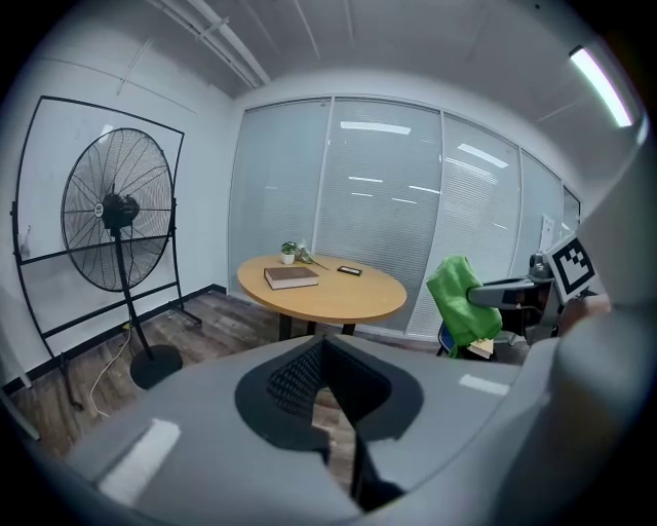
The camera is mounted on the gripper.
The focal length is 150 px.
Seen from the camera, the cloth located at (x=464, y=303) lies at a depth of 0.20 meters.
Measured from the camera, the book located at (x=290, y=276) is 0.66 meters away.
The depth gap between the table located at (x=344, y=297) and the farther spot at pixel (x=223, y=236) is 1.02 meters.
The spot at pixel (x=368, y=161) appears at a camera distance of 1.25 meters.
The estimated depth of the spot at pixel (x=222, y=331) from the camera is 1.20 meters.
